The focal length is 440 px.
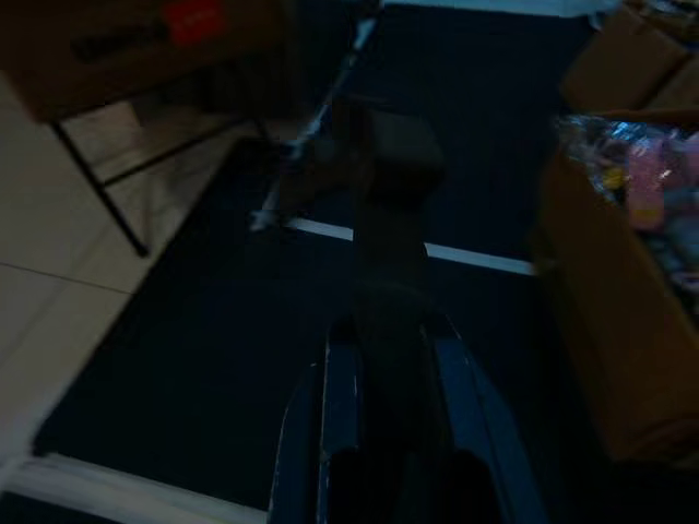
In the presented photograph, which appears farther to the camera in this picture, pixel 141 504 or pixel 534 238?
pixel 534 238

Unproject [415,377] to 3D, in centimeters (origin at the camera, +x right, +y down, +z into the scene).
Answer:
(1.2, 2.3, 8.4)

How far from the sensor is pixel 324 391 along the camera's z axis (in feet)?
0.248

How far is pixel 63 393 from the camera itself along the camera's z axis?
0.826 m

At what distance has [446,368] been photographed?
7.7cm

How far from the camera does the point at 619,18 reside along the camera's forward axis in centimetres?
106.1

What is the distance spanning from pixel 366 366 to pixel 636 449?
0.723 metres

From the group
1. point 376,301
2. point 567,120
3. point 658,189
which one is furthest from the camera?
point 567,120

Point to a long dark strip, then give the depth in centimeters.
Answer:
[382,197], 11.4 centimeters

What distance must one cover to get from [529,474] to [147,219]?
45.92 inches

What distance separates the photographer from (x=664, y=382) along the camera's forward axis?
0.539 m

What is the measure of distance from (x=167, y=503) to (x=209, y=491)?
65 millimetres

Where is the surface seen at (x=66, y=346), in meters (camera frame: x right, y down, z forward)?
(-0.576, 0.182, 0.892)

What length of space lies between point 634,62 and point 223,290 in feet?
3.480

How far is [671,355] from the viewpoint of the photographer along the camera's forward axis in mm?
523

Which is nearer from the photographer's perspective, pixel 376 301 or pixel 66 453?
pixel 376 301

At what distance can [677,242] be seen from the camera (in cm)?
56.0

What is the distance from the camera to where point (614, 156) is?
0.641 m
